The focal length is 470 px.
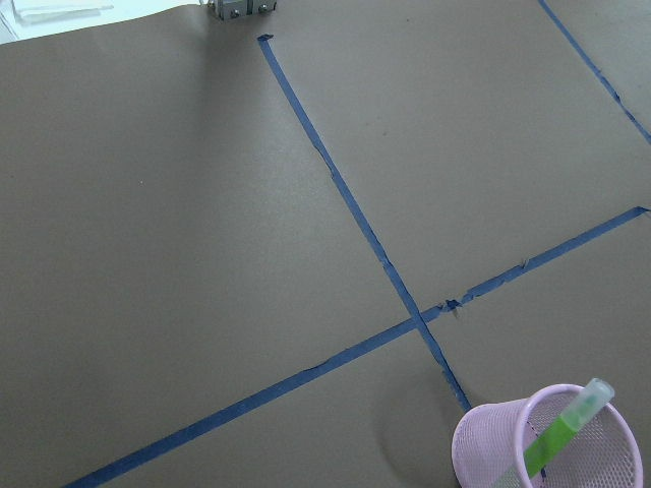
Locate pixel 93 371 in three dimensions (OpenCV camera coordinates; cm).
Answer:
(-17.2, 9.2, 34.9)

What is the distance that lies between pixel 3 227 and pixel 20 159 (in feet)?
0.211

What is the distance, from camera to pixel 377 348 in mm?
399

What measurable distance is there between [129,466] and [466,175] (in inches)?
15.68

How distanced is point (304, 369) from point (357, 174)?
0.196m

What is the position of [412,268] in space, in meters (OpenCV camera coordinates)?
(0.080, 0.020, 0.436)

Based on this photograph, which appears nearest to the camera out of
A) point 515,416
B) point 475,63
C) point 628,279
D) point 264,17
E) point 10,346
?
point 515,416

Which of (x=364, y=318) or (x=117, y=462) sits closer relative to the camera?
(x=117, y=462)

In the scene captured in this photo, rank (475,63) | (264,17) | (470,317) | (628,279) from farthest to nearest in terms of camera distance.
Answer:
(475,63) > (264,17) > (628,279) > (470,317)

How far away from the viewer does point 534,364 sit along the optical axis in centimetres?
42.3

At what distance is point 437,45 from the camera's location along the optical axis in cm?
56.1

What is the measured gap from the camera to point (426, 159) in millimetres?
491

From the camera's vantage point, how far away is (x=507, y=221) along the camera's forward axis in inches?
18.88

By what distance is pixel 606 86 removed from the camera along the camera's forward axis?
0.594 meters

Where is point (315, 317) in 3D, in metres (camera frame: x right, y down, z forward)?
(-0.009, 0.060, 0.399)

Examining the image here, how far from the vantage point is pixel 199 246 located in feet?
1.324

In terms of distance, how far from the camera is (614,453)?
1.045 ft

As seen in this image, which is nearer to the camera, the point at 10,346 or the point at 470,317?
the point at 10,346

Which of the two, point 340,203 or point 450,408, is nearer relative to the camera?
point 450,408

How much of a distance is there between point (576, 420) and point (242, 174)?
32.9cm

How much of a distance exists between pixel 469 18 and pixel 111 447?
0.600 meters

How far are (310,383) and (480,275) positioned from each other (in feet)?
0.631

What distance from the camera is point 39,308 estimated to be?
358 mm
